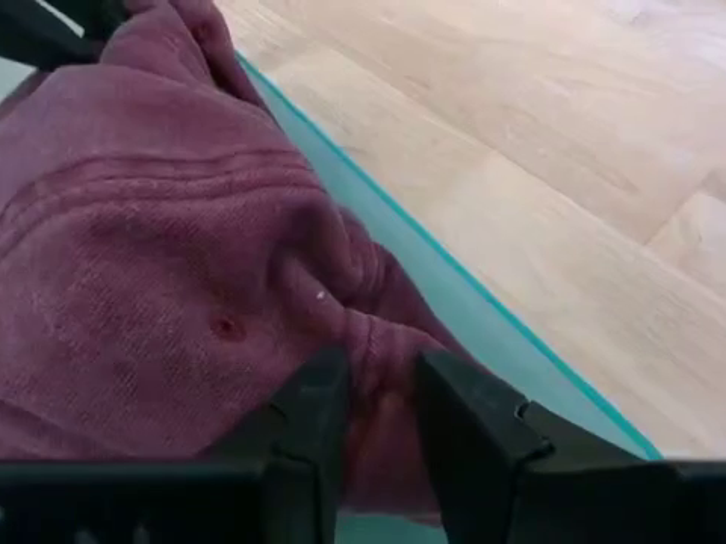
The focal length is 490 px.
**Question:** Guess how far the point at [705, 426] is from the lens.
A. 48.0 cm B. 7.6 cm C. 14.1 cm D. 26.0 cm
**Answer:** C.

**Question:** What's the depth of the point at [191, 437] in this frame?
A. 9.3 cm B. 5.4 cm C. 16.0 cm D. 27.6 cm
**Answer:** A.

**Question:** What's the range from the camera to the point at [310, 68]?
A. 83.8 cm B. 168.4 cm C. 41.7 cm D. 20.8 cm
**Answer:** D.

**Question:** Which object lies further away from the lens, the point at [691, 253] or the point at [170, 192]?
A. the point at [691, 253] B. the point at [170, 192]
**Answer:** A.

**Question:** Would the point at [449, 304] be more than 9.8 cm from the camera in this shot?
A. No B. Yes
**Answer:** B.

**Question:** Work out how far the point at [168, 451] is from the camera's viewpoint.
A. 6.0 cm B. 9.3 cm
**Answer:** B.

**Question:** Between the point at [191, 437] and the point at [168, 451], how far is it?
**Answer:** 0.5 cm

